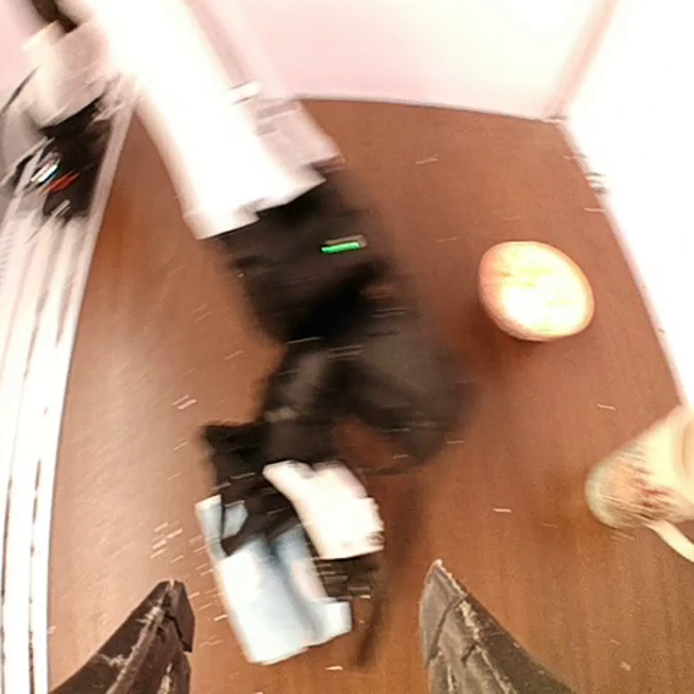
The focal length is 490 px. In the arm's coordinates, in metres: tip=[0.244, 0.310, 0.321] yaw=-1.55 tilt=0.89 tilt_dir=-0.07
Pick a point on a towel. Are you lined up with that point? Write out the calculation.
Towel: pixel (265, 576)
Going straight down, the gripper lands at: (271, 586)
Offset right in the image: about -0.004 m
Offset up in the image: about 0.008 m
Image right, in the arm's axes = (cos(yaw), sin(yaw)) = (cos(-1.55), sin(-1.55)) = (0.021, -1.000)
Image up, in the arm's axes = (-sin(yaw), cos(yaw)) = (1.000, 0.021)
Move = offset right * image right + offset up * image up = -0.004 * (0.021, -1.000) + 0.008 * (1.000, 0.021) = (0.008, 0.004) m
Target = tip + move = (0.244, 0.310) + (0.008, 0.004) = (0.252, 0.314) m
Length of the move = sqrt(0.008^2 + 0.004^2) = 0.009 m
Lined up (within 0.02 m)? 0.009 < 0.02, so yes
